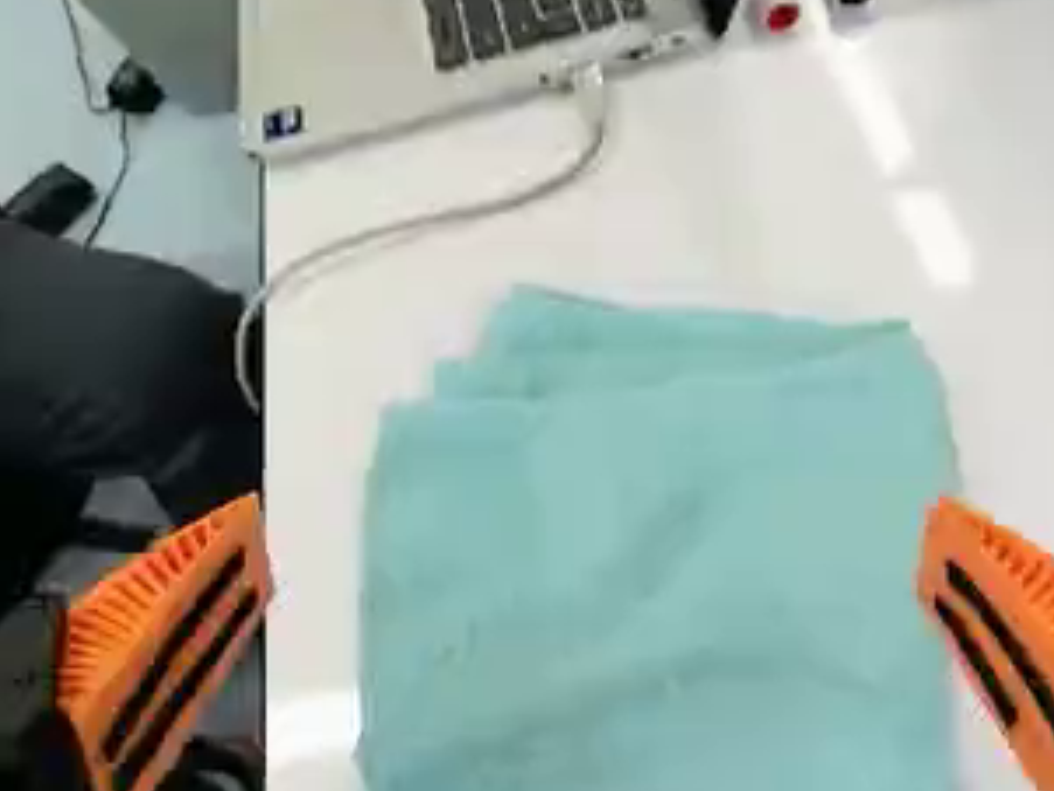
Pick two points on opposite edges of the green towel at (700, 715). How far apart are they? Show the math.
Real size ≈ 16.8 cm
Edge pixels: (365, 715), (950, 715)
Size in the image = 950 − 365 = 585 px
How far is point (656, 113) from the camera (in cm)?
37.4
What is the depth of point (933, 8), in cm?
38.3
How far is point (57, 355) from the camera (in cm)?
54.8
